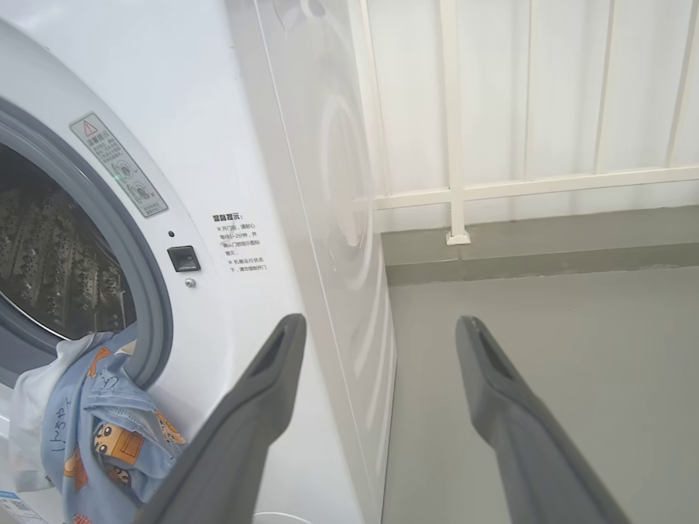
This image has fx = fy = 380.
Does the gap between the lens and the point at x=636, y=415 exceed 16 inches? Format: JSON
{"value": true}
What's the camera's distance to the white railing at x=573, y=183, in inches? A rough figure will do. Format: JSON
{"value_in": 41}
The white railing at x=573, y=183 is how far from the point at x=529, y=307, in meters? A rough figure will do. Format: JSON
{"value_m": 0.40}
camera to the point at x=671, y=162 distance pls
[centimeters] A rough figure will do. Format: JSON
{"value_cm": 99}
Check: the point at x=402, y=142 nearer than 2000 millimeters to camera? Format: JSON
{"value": true}
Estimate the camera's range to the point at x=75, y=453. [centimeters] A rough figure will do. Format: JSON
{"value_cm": 37}
